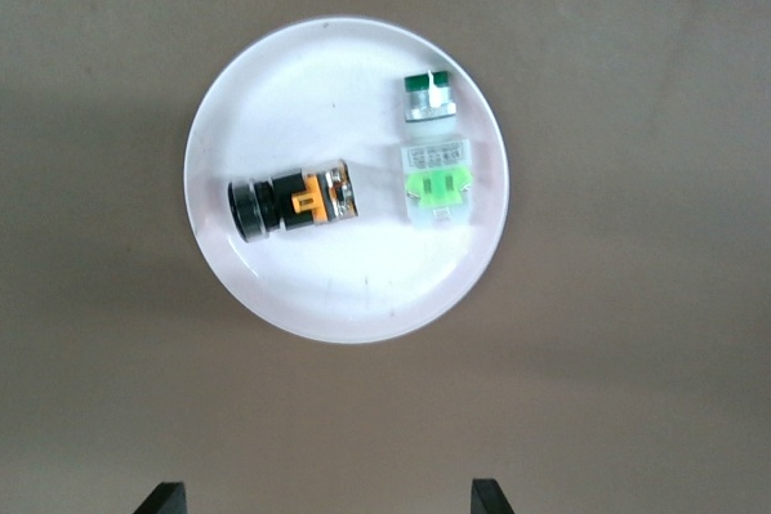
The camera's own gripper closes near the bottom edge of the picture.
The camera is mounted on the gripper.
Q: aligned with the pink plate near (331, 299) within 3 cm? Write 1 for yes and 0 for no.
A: 0
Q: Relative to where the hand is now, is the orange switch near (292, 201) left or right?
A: left
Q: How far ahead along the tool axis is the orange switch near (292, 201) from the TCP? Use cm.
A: 11.5 cm
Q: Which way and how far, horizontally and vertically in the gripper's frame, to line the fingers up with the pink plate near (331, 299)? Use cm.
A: left by 1.0 cm; up by 5.1 cm
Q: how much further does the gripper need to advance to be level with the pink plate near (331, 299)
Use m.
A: 0.169 m
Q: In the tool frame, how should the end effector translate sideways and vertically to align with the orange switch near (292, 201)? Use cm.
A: left by 2.8 cm; up by 10.8 cm
